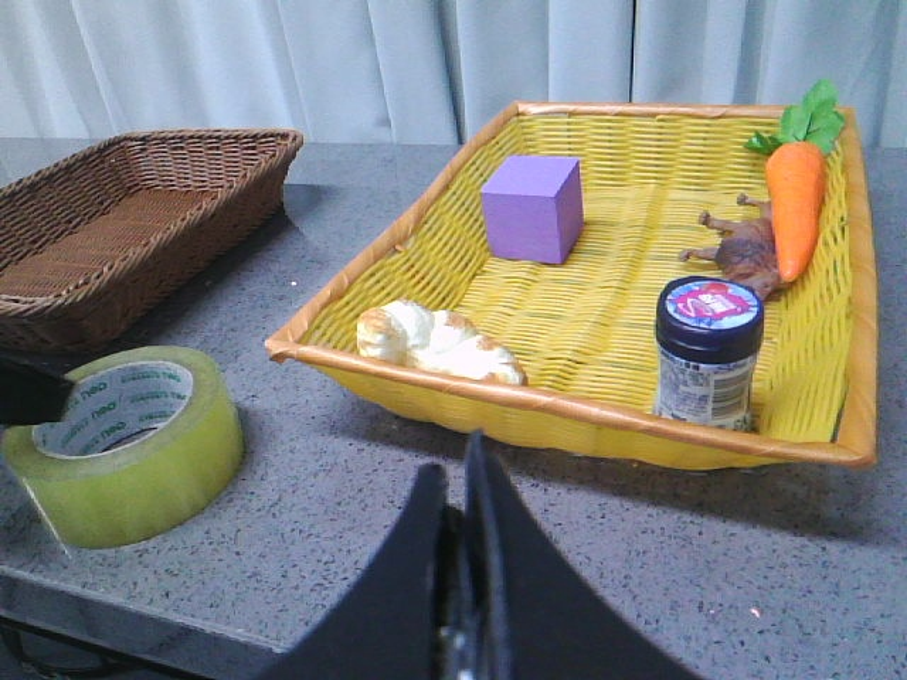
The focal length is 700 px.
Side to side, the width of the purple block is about 8.0 centimeters.
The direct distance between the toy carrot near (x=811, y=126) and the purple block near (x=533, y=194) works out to 22.3 centimeters.
